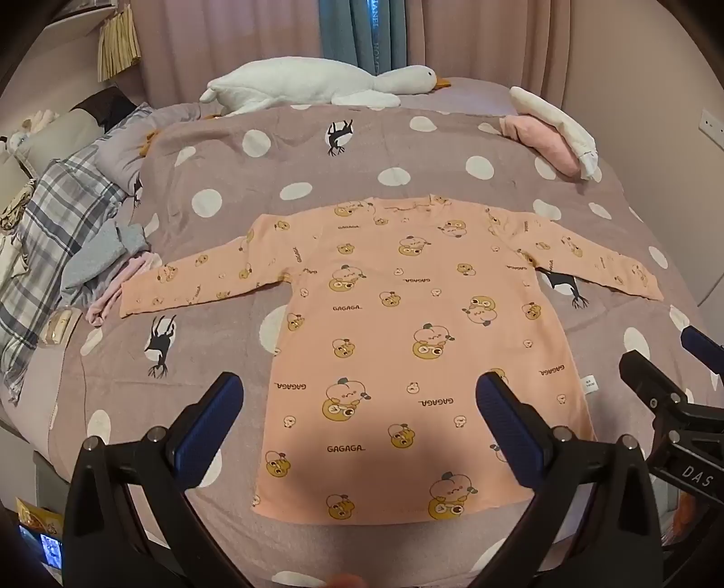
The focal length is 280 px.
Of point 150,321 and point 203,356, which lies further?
point 150,321

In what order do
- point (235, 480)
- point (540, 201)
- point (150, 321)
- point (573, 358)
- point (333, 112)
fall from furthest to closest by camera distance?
point (333, 112), point (540, 201), point (150, 321), point (573, 358), point (235, 480)

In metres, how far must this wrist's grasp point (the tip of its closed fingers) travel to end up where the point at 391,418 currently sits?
0.147

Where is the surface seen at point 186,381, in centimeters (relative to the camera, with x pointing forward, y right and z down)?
(27.9, -21.6, 10.6)

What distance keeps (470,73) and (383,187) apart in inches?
42.81

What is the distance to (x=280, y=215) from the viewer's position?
474mm

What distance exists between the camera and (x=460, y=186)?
19.81 inches

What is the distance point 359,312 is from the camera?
12.98 inches

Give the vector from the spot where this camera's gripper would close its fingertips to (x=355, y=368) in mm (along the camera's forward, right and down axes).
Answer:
(153, -7, 42)

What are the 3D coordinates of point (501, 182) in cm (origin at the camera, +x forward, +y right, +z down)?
(51.0, 29.8, -24.2)

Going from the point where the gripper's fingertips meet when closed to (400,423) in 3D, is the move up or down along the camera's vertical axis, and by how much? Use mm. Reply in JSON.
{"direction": "down", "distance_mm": 88}

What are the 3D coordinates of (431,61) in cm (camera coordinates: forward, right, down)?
(92.4, 32.4, -109.0)

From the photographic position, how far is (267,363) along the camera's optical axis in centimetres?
29.5

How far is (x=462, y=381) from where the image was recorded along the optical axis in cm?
26.6

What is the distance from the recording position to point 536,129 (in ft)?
1.552

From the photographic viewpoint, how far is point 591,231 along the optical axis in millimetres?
411

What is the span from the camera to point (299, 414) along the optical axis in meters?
0.253

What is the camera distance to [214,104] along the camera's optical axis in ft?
2.817

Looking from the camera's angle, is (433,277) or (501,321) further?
(433,277)

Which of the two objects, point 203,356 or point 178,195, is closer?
point 203,356

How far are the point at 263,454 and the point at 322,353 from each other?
0.127m

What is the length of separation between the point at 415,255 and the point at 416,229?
59 millimetres

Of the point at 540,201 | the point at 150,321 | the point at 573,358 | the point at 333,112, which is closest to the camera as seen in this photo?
the point at 573,358

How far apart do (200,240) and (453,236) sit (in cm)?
44.5

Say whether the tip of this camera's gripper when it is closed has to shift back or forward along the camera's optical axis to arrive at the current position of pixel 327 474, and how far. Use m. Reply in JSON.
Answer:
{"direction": "forward", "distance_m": 0.083}

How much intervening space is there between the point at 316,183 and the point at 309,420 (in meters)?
0.449

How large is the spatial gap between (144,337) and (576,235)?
0.759m
